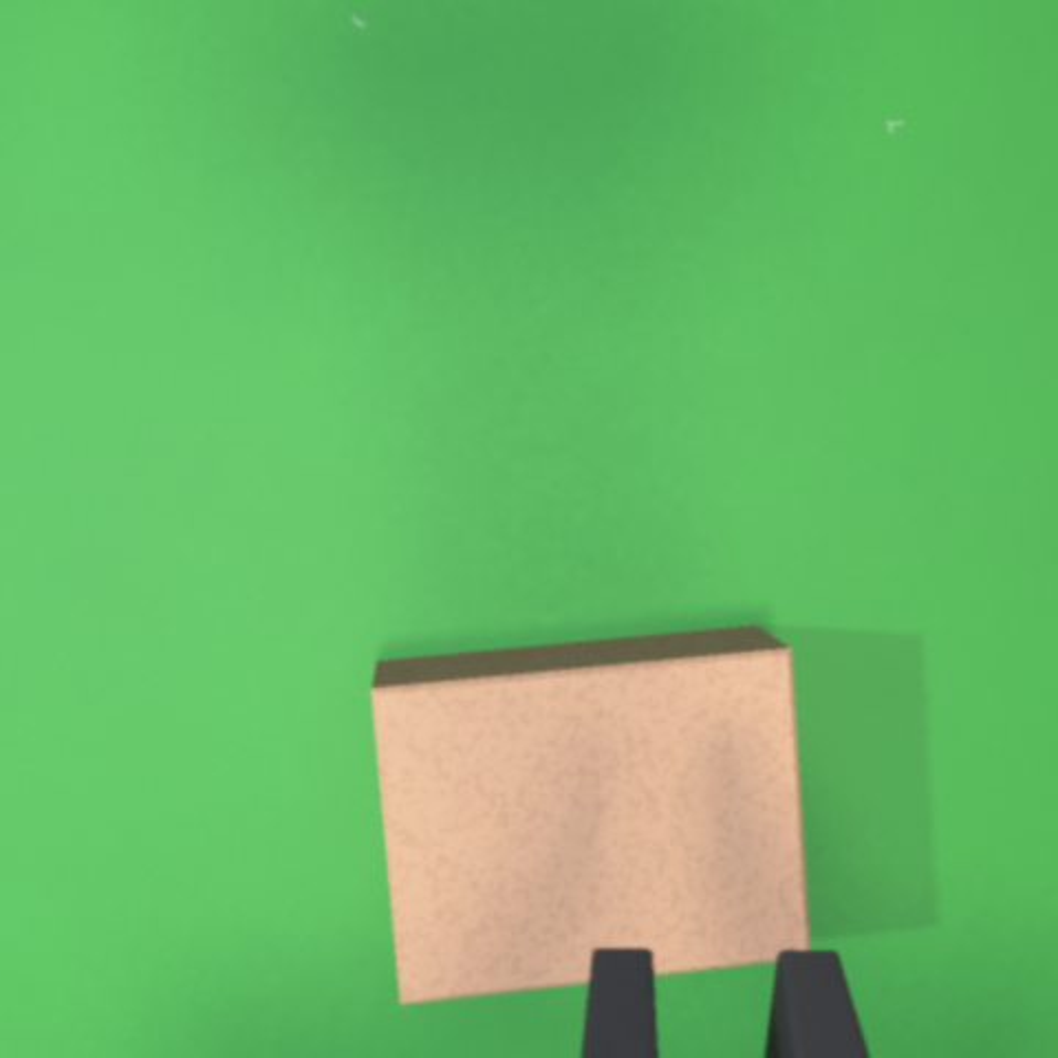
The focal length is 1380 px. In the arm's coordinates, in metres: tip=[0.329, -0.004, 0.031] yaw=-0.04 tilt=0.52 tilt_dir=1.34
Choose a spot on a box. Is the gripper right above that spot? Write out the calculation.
Box: pixel (589, 807)
Going straight down, the gripper lands at: (625, 830)
Offset right in the picture ≈ -0.006 m
Offset up in the picture ≈ 0.003 m
Picture right, in the arm's axes = (cos(yaw), sin(yaw)) = (cos(-0.04), sin(-0.04)) = (0.999, -0.040)
Picture up, in the arm's axes = (-sin(yaw), cos(yaw)) = (0.040, 0.999)
Move = offset right · picture right + offset up · picture up = -0.006 · (0.999, -0.040) + 0.003 · (0.040, 0.999) = (-0.006, 0.003) m
New position = tip + move = (0.329, -0.004) + (-0.006, 0.003) = (0.323, -0.001) m
Distance to move = √((-0.006)² + 0.003²) = 0.007 m
Lined up (within 0.02 m)? 0.007 < 0.02, so yes
